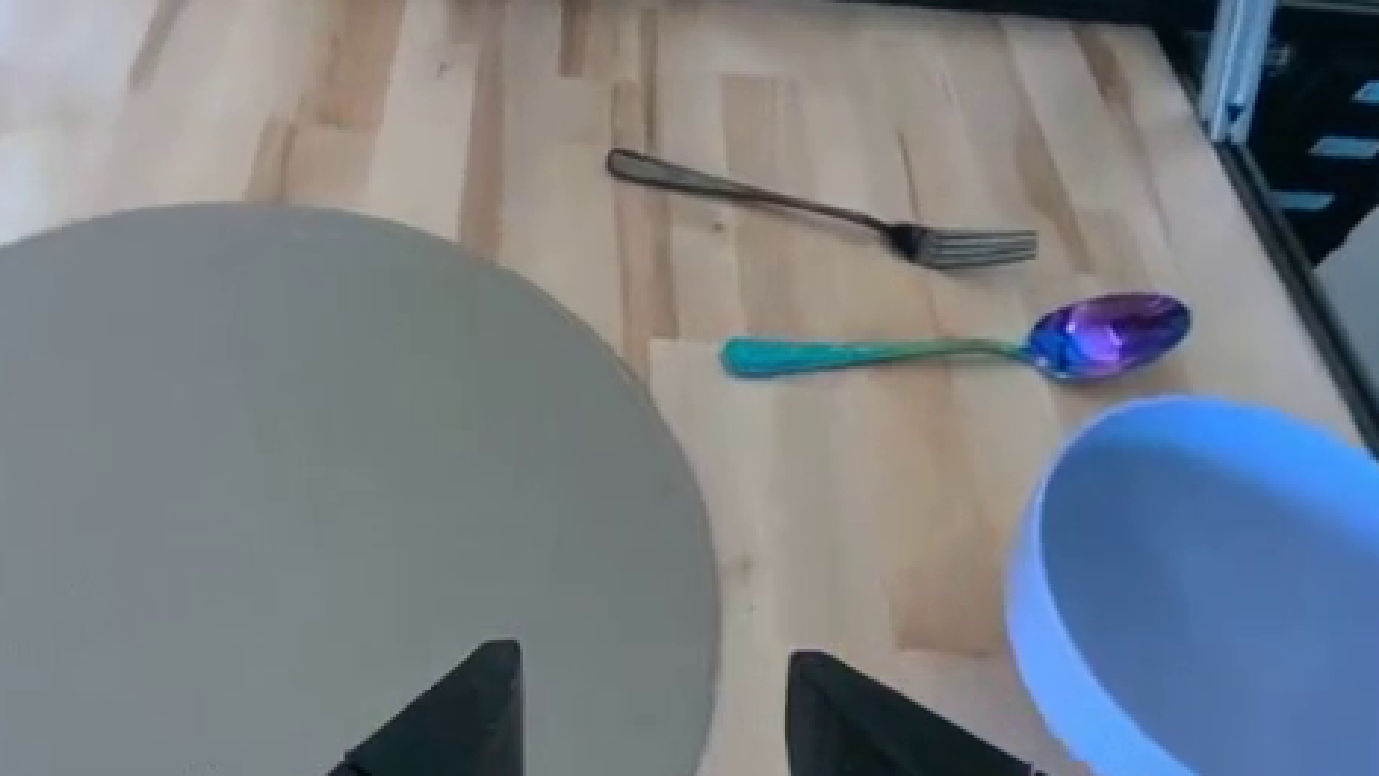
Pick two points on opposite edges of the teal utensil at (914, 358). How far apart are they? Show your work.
Actual size ~ 19.0 cm
Opposite edges: (750, 377), (1187, 327)
Size in pixels = sqrt((1187 - 750)**2 + (377 - 327)**2) = 440 px
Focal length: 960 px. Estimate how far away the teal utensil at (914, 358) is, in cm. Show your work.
Depth = focal length * actual size / size in pixels = 960 * 19.0 / 440 = 41.5 cm
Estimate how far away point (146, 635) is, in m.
0.327
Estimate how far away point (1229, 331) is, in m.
0.448
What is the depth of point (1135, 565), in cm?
35.3
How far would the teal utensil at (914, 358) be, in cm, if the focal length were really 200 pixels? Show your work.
Depth = focal length * actual size / size in pixels = 200 * 19.0 / 440 = 8.6 cm
